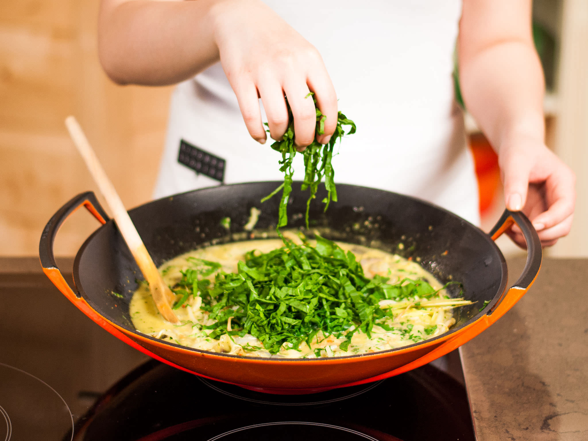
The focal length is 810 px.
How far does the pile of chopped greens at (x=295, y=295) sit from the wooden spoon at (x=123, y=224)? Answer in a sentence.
The actual distance between the wooden spoon at (x=123, y=224) and the pile of chopped greens at (x=295, y=295) is close to 15.9 centimetres.

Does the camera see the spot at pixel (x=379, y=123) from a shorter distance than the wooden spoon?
no

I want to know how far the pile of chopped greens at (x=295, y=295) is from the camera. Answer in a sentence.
The camera is separated from the pile of chopped greens at (x=295, y=295) by 65.2 centimetres.

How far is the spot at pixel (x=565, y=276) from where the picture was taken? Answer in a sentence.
The distance between the lens and the spot at pixel (x=565, y=276) is 79.4 centimetres.

